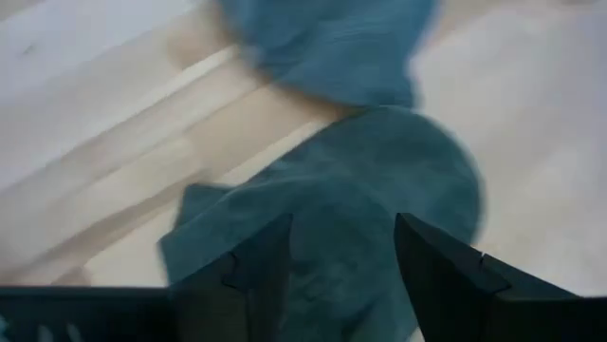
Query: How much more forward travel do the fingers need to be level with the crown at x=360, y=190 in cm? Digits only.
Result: 8.7
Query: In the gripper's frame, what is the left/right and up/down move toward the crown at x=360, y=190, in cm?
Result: right by 2.5; down by 2.2
